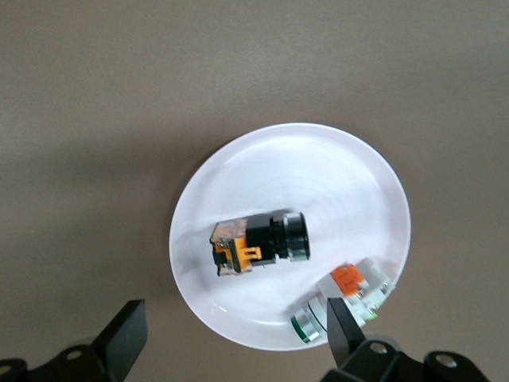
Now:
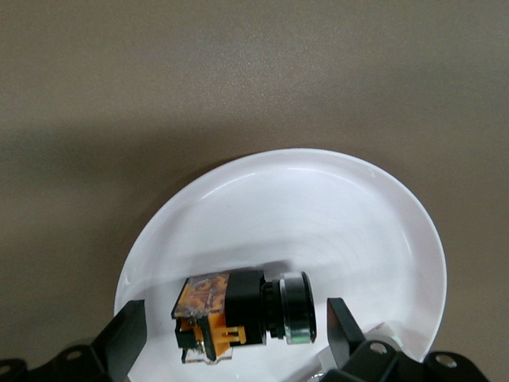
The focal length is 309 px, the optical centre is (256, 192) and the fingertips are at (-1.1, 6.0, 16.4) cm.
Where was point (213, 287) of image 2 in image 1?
[236, 226]
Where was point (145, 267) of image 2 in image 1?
[188, 215]
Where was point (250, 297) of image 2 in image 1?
[263, 228]
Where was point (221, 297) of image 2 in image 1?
[243, 229]
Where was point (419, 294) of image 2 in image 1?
[392, 232]
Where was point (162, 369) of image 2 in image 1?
[202, 292]
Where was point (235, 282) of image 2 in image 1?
[252, 219]
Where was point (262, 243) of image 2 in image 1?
[271, 195]
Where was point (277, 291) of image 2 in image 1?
[281, 225]
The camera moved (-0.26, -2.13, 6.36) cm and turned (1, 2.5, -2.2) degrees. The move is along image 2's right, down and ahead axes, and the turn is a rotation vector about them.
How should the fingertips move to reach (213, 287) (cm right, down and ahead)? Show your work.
Same point in image 1: (236, 226)
Lens distortion: small
Corrected for the turn = (236, 226) rotated by (-1, -2.5, 2.2) degrees = (221, 231)
Parallax in y = 231 − 287 = -56 px
Pixels from centre = 231 − 192 = 39 px
Depth = (focal length × move down − pixels from centre × move ahead) / parallax = (309 × (-2.13) − 39 × 6.36) / (-56) = (-658.17 − 248.04) / (-56) = -906.21 / (-56) = 16.2 cm
Right of the camera = (x − centre x) × depth / focal length = (213 − 256) × 16.2 / 309 = -2.3 cm
Down from the camera = (y − centre y) × depth / focal length = (287 − 192) × 16.2 / 309 = 5.0 cm
From the fingertips = (right, down, depth) − fingertips = (-2.3, 5.0, 16.2) − (-1.1, 6.0, 16.4) = (-1.2, -1.0, -0.2) cm
If I closed now, would that point be between the fingertips? yes
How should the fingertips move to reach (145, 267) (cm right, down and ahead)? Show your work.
Same point in image 1: (188, 215)
Lens distortion: small
Corrected for the turn = (188, 215) rotated by (-1, -2.5, 2.2) degrees = (173, 218)
Parallax in y = 218 − 267 = -49 px
Pixels from centre = 218 − 192 = 26 px
Depth = (focal length × move down − pixels from centre × move ahead) / parallax = (309 × (-2.13) − 26 × 6.36) / (-49) = (-658.17 − 165.36) / (-49) = -823.53 / (-49) = 16.8 cm
Right of the camera = (x − centre x) × depth / focal length = (145 − 256) × 16.8 / 309 = -6.0 cm
Down from the camera = (y − centre y) × depth / focal length = (267 − 192) × 16.8 / 309 = 4.1 cm
From the fingertips = (right, down, depth) − fingertips = (-6.0, 4.1, 16.8) − (-1.1, 6.0, 16.4) = (-4.9, -1.9, 0.4) cm
If I closed now, would that point be between the fingertips? no
